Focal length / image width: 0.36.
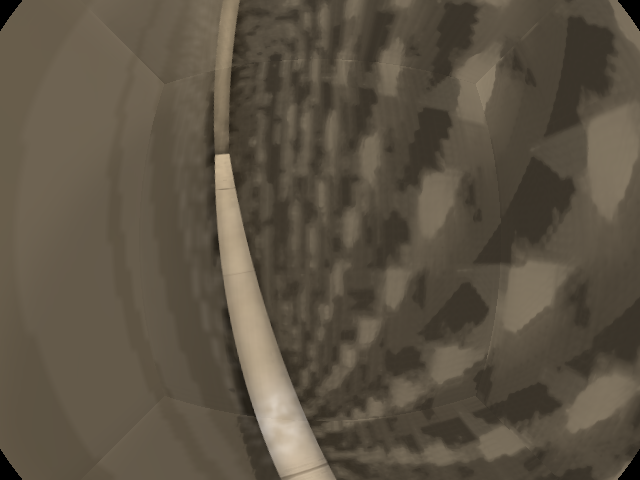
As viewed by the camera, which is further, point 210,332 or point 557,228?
point 210,332

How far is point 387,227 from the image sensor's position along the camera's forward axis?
0.267 feet

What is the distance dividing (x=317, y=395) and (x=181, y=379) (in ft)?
0.667

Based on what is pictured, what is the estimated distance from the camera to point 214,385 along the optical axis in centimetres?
9.9

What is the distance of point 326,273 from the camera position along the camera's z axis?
139 millimetres

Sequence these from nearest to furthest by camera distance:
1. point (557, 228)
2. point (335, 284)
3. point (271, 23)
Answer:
point (557, 228)
point (335, 284)
point (271, 23)

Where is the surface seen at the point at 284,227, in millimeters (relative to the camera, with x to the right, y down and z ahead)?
(-34, -12, 216)

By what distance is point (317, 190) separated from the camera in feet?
0.439

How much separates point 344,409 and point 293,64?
0.881 ft

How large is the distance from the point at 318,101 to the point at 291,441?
437 mm

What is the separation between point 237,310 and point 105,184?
474mm

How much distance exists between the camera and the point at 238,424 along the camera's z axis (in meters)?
0.120

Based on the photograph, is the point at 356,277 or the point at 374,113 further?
the point at 356,277

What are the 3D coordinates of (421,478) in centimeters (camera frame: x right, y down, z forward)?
(5.2, 12.3, 6.4)

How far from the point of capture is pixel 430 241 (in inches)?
2.50

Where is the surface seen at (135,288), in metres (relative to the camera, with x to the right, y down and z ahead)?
(-0.044, 0.012, 0.042)

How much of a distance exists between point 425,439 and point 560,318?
8.0cm

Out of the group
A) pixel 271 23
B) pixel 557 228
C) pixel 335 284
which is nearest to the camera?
pixel 557 228

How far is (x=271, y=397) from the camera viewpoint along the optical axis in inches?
12.95

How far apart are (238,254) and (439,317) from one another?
58.0 centimetres

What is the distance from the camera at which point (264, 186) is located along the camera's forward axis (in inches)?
11.10

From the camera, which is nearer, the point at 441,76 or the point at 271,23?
the point at 441,76

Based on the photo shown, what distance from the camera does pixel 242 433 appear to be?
118 mm
